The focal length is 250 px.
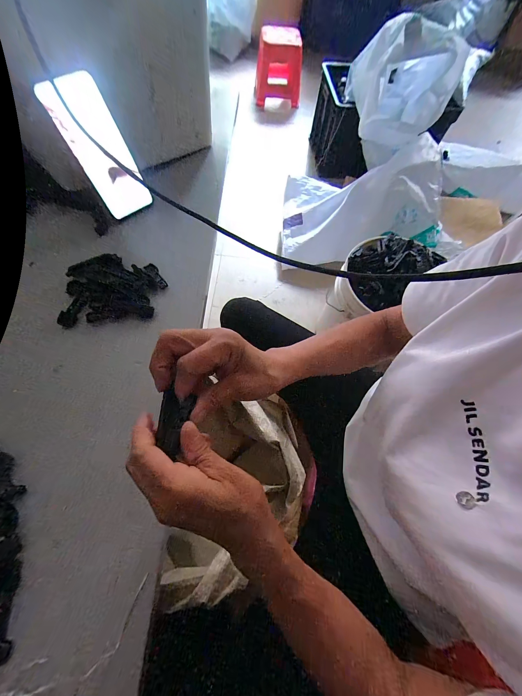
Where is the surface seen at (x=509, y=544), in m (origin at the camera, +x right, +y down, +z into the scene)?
(0.152, 0.120, 0.155)

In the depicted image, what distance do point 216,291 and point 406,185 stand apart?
2.805 ft

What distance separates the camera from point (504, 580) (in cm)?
15.3

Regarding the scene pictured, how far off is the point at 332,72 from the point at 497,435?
165.6 cm

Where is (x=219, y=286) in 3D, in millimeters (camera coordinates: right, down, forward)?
(-176, -260, 1069)

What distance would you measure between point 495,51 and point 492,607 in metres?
2.904

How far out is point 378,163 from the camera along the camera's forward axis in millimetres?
1196

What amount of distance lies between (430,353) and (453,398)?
1.83 inches

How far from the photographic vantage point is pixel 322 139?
122.9 centimetres

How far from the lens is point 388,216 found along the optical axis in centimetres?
107.3

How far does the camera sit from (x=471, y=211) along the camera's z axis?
1.160 m

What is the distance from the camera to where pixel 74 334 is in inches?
12.94

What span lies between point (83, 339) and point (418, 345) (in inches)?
15.78

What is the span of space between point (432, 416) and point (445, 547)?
9.6cm

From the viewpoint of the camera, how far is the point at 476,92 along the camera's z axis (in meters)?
1.728

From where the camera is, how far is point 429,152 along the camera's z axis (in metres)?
0.983

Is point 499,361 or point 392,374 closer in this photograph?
point 499,361

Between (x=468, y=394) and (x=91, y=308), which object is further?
(x=91, y=308)

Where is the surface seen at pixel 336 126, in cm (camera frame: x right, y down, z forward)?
(35.1, -103.7, 118.8)

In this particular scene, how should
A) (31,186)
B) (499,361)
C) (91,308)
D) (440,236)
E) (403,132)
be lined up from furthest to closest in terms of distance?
(440,236) > (403,132) > (31,186) > (91,308) > (499,361)

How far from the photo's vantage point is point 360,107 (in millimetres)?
1173

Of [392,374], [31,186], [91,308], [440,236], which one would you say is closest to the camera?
[392,374]

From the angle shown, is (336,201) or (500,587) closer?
(500,587)
